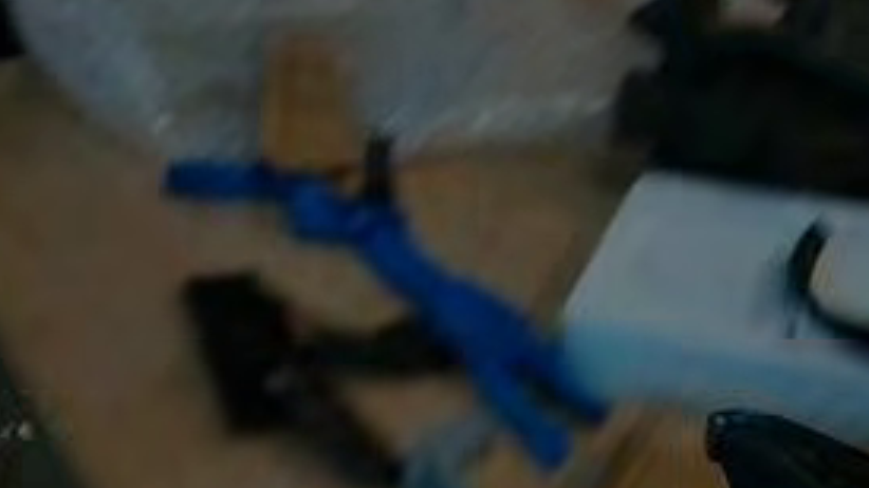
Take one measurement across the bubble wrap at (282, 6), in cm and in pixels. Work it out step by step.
True span ≈ 25.1 cm
Opposite edges: (7, 6), (581, 6)
Apparent span = 581 − 7 = 574 px
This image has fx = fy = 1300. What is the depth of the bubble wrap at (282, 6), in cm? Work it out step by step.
Depth = focal length × true span ÷ apparent span = 1300 × 25.1 ÷ 574 = 56.8 cm
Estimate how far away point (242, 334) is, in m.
0.41
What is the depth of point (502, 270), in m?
0.44
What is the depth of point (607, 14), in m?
0.52
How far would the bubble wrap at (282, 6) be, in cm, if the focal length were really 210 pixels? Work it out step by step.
Depth = focal length × true span ÷ apparent span = 210 × 25.1 ÷ 574 = 9.2 cm
